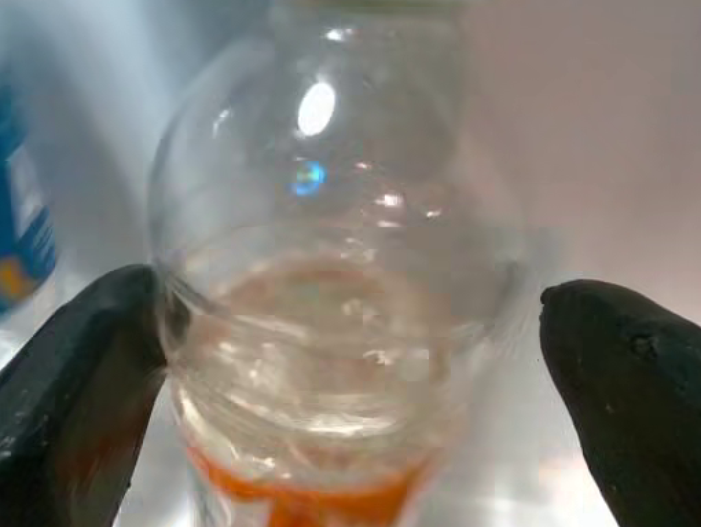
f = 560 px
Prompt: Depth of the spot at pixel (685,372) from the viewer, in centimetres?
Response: 7.2 centimeters

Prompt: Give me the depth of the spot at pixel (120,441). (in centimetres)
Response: 7.7 centimeters

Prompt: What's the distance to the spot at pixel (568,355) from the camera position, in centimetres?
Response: 9.3 centimeters

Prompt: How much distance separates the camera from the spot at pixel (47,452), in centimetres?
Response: 5.9 centimeters

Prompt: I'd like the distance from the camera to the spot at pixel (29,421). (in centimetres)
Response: 5.8 centimeters

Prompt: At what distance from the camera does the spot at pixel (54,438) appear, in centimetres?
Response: 6.0 centimeters

